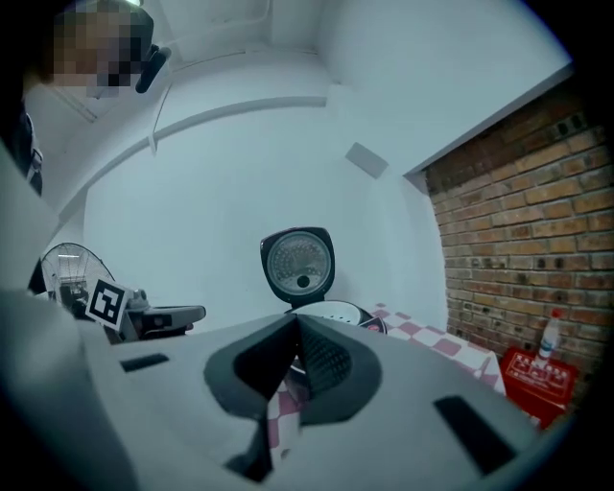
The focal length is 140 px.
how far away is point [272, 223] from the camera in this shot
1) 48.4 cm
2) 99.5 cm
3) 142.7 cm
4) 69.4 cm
4)
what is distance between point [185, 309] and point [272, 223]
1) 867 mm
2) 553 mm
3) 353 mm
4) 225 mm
2)
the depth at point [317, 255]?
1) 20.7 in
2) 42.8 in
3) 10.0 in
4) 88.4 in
1)
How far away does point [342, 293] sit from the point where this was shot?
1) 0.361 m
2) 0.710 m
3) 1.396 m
2)
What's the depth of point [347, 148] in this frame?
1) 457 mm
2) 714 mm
2)
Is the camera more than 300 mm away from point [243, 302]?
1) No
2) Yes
2)
